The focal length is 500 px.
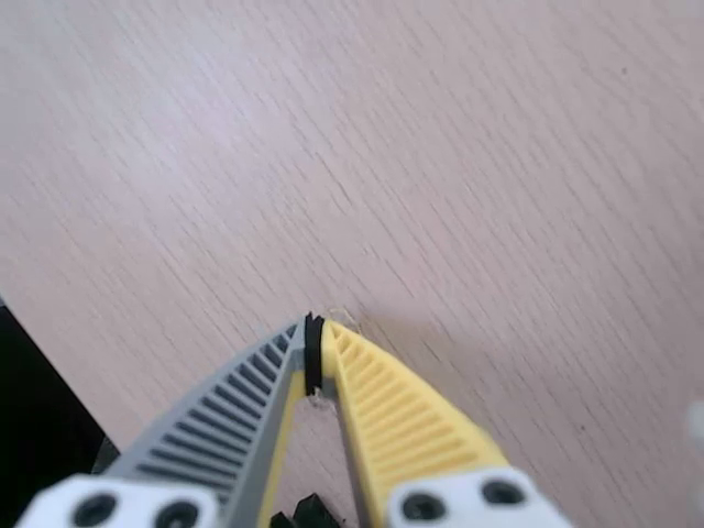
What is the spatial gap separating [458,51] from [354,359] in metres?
0.078

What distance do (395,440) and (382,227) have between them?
60 mm

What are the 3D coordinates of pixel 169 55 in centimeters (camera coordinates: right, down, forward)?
(-4.5, -5.3, 13.2)

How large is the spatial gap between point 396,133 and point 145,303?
8.6 centimetres

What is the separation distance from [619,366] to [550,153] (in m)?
0.058

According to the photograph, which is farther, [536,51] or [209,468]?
[536,51]

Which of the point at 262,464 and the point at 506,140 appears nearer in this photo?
the point at 262,464

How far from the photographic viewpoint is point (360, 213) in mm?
133

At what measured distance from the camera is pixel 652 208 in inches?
4.81

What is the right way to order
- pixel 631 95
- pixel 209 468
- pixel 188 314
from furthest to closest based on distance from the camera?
pixel 188 314, pixel 631 95, pixel 209 468

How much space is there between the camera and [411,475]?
80mm

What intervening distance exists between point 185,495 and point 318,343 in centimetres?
5.2

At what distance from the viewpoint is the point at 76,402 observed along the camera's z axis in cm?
16.0

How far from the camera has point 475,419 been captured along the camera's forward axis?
0.455 ft

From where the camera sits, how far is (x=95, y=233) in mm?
144

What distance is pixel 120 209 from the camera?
14.2 cm

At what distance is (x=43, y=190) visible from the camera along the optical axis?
0.144 m

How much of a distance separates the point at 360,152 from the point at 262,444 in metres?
0.076

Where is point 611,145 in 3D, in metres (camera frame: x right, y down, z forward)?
(0.065, -0.027, 0.121)

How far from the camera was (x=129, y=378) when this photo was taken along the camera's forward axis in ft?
0.497

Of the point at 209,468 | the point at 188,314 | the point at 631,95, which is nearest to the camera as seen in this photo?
the point at 209,468

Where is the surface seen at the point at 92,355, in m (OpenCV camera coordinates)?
(-0.075, 0.030, 0.152)

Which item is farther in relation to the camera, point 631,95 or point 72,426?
point 72,426
